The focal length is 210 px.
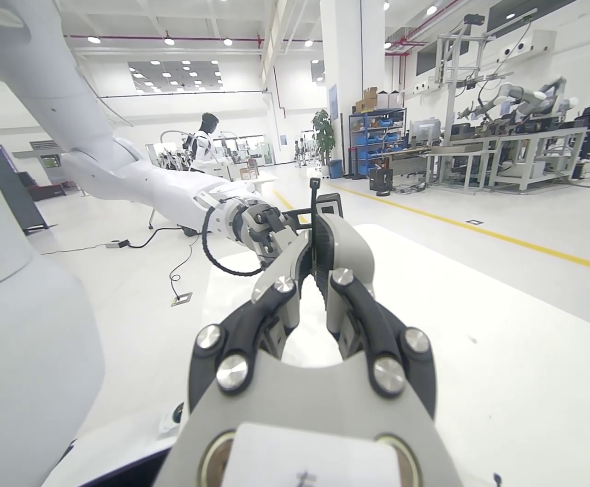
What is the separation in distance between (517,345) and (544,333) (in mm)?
55

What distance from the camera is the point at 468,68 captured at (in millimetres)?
3440

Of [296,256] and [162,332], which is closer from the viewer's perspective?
[296,256]

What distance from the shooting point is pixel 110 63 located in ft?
17.092

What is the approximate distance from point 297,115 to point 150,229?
5303mm

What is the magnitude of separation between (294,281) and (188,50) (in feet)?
26.194

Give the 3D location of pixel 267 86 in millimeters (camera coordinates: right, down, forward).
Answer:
(-1372, -4320, 6243)

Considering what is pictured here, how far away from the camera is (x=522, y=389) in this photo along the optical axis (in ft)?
0.812

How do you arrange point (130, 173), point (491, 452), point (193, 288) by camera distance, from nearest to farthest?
point (491, 452) → point (130, 173) → point (193, 288)

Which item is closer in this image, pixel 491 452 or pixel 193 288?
pixel 491 452

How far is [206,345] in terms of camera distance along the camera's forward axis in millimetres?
66

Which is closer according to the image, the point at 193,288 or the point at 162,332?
the point at 162,332

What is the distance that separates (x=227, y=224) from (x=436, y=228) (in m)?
2.404

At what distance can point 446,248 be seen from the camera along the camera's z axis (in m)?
1.829

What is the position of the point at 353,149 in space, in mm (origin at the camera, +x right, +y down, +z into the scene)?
(977, -1853, 4863)

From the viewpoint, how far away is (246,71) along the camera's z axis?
19.960 feet

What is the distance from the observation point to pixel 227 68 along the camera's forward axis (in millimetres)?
5936

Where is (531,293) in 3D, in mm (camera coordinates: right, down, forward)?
(1341, 406, 1260)

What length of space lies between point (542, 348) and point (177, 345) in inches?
60.49

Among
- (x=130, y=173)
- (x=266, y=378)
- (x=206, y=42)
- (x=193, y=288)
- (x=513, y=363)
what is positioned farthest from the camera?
(x=206, y=42)

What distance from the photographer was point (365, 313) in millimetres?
74

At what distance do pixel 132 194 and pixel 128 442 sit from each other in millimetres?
620

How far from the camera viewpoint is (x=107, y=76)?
5269mm
